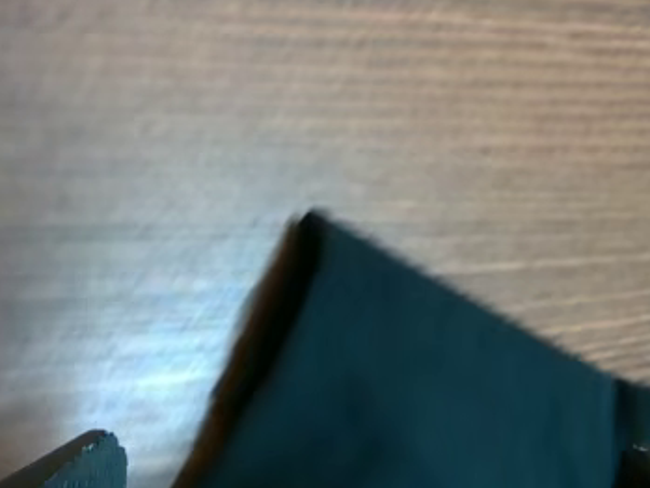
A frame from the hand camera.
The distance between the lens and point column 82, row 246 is 145 mm.
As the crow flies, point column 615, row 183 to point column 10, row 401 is 211 mm.
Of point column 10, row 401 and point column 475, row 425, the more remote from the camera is point column 475, row 425.
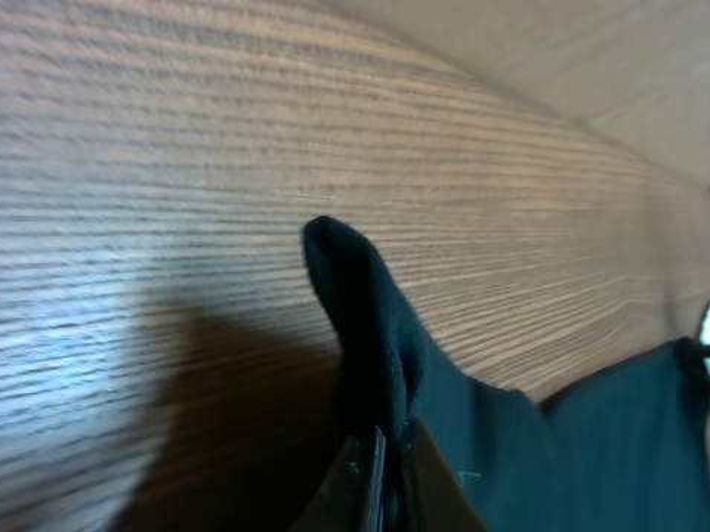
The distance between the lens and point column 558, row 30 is 249 mm.
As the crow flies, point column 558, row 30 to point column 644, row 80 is 128 mm.
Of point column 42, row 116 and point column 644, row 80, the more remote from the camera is point column 644, row 80.
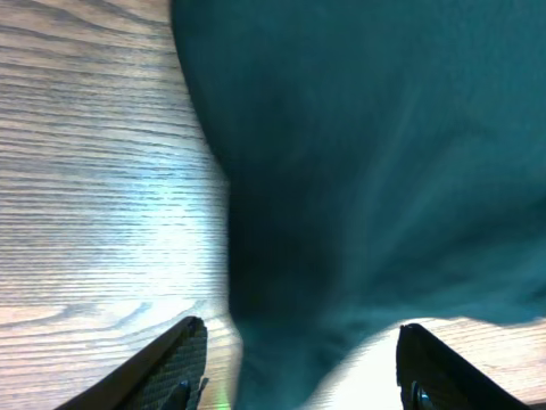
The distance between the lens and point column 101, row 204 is 178 mm.
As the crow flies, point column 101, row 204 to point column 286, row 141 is 90 mm.
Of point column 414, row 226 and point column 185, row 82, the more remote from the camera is point column 414, row 226.
